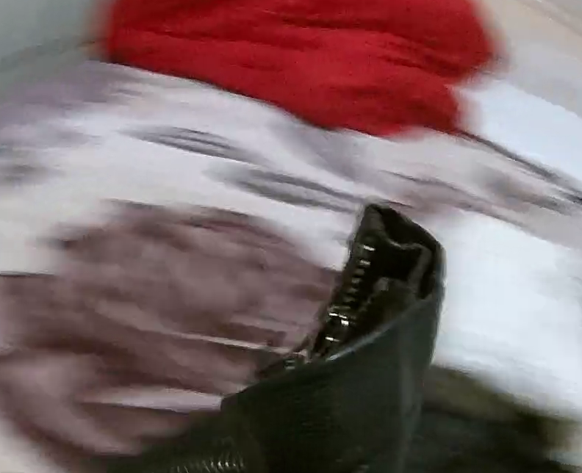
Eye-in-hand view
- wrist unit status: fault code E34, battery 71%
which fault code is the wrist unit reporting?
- Fault code E34
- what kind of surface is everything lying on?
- A pale, patterned surface that looks like fabric, possibly a bed sheet.
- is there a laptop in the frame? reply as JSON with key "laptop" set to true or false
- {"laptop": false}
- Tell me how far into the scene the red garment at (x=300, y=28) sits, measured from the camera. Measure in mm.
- Maybe 982 millimeters.
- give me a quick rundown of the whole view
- The shot is motion-blurred and shows a light patterned surface with a bunched red cloth at the top. A dark item with a zipper is in the foreground at the bottom. Part of the surface on the left has a large brownish-purple area.
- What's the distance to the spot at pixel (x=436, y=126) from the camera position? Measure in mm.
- It's roughly 1054 millimeters from the lens.
